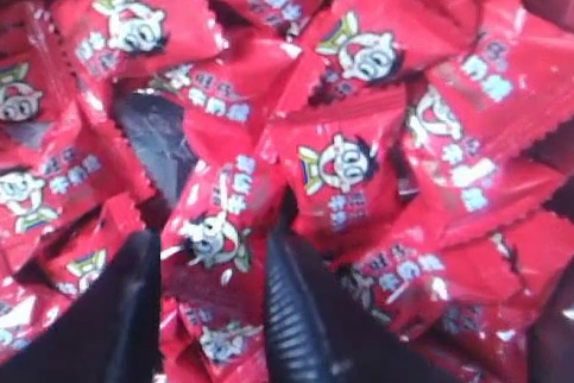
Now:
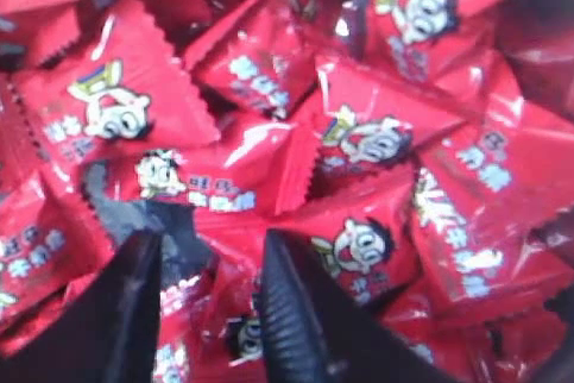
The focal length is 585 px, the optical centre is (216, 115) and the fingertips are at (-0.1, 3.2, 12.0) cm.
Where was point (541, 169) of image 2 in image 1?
[541, 78]
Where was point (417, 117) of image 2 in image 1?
[408, 32]
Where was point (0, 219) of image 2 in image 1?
[43, 145]
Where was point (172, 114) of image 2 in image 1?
[185, 28]
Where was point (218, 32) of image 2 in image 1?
out of view
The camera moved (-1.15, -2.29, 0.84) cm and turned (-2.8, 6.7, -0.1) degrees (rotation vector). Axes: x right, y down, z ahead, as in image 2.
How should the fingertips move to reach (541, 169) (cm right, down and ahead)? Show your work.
In image 1: (541, 78)
Lens distortion: small
Without the rotation = (541, 78) rotated by (2.8, -6.7, 0.1) degrees = (458, 52)
Parallax in y = 52 - 169 = -117 px
Pixels from centre = 52 - 115 = -63 px
Depth = (focal length · move down - pixels from centre · move ahead) / parallax = (585 · (-2.29) - (-63) · 0.84) / (-117) = (-1339.65 - (-52.92)) / (-117) = -1286.73 / (-117) = 11.0 cm
Right of the camera = (x - centre x) · depth / focal length = (541 - 216) · 11.0 / 585 = 6.1 cm
Down from the camera = (y - centre y) · depth / focal length = (169 - 115) · 11.0 / 585 = 1.0 cm
Offset = (right, down, depth) - fingertips = (6.1, 1.0, 11.0) - (-0.1, 3.2, 12.0) = (6.2, -2.2, -1.0) cm
Between the fingers? no
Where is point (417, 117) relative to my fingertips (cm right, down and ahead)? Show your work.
In image 1: (408, 32)
Lens distortion: small
Without the rotation = (408, 32) rotated by (2.8, -6.7, 0.1) degrees = (336, 6)
Parallax in y = 6 - 117 = -111 px
Pixels from centre = 6 - 115 = -109 px
Depth = (focal length · move down - pixels from centre · move ahead) / parallax = (585 · (-2.29) - (-109) · 0.84) / (-111) = (-1339.65 - (-91.56)) / (-111) = -1248.09 / (-111) = 11.2 cm
Right of the camera = (x - centre x) · depth / focal length = (417 - 216) · 11.2 / 585 = 3.8 cm
Down from the camera = (y - centre y) · depth / focal length = (117 - 115) · 11.2 / 585 = 0.0 cm
Offset = (right, down, depth) - fingertips = (3.8, 0.0, 11.2) - (-0.1, 3.2, 12.0) = (3.9, -3.2, -0.8) cm
Between the fingers? no
